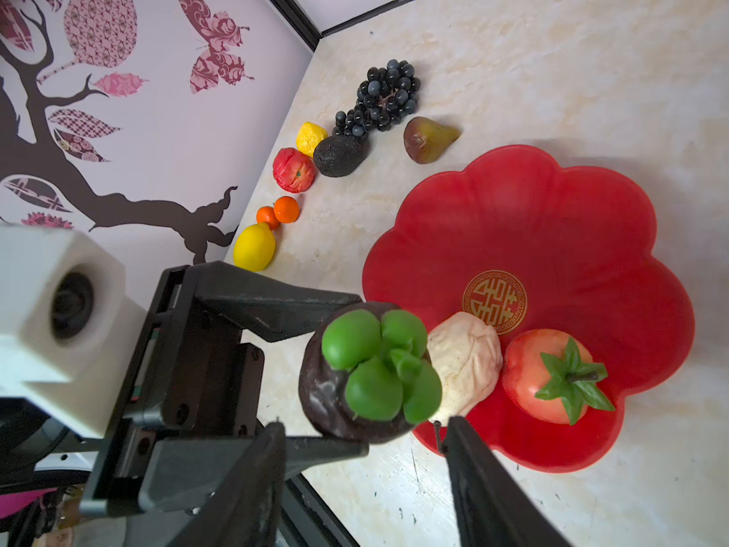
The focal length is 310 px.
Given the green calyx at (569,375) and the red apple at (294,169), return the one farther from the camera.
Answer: the red apple
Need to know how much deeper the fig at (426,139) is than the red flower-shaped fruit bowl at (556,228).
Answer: around 9 cm
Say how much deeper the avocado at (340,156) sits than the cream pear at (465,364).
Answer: around 21 cm
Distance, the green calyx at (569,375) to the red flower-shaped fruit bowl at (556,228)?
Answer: around 13 cm
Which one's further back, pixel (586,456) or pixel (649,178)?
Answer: pixel (649,178)
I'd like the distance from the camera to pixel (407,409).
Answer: around 12 cm
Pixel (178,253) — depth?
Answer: around 67 cm
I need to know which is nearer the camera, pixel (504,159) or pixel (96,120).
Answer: pixel (504,159)
